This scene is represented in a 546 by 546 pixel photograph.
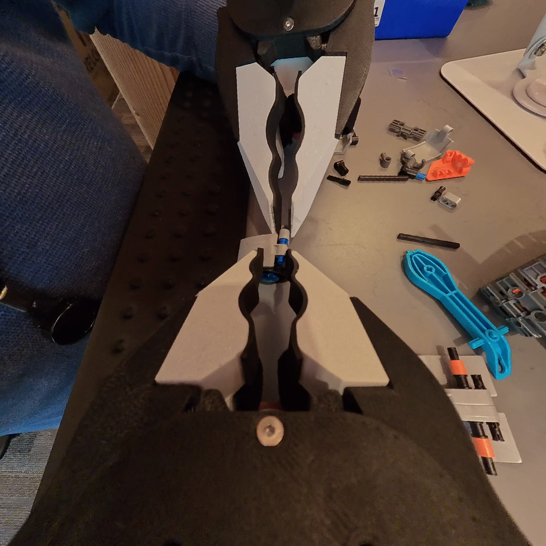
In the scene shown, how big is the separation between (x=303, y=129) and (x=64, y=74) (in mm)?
165

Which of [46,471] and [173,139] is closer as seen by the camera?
[46,471]

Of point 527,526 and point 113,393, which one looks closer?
point 113,393

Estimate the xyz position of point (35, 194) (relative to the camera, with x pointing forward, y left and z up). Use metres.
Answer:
(0.131, 0.135, 0.045)

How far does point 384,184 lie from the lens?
223mm

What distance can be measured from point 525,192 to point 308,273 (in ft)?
0.824

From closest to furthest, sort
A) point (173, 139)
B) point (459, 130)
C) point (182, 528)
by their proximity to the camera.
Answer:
point (182, 528), point (173, 139), point (459, 130)

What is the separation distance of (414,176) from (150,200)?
244mm

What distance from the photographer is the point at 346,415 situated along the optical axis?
2.05 inches

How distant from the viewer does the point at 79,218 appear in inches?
6.08

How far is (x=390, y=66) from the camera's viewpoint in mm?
315

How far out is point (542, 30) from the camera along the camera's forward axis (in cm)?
26.1

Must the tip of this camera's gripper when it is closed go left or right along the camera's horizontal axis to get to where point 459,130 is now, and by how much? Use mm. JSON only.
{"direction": "right", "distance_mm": 205}

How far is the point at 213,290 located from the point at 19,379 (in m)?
0.158

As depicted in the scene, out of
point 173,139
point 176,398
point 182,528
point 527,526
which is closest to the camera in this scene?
point 182,528

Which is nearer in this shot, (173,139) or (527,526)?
(527,526)

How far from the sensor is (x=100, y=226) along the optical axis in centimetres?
17.0

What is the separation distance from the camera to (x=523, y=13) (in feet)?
1.209

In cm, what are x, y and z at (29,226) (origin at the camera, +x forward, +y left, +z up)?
(12.9, 13.7, 2.6)

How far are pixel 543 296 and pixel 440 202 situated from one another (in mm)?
111

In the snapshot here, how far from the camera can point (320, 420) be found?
51 millimetres

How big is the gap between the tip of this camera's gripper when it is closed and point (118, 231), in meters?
0.131

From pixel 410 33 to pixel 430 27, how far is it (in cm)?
2.7

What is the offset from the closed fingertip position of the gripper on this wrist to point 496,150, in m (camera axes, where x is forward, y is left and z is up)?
(0.084, -0.230, 0.112)

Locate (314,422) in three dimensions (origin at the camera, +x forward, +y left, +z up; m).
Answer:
(0.051, -0.009, -0.033)

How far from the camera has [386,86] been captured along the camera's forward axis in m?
0.295

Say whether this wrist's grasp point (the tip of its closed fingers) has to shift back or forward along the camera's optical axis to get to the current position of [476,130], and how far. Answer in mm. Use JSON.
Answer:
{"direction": "forward", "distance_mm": 99}
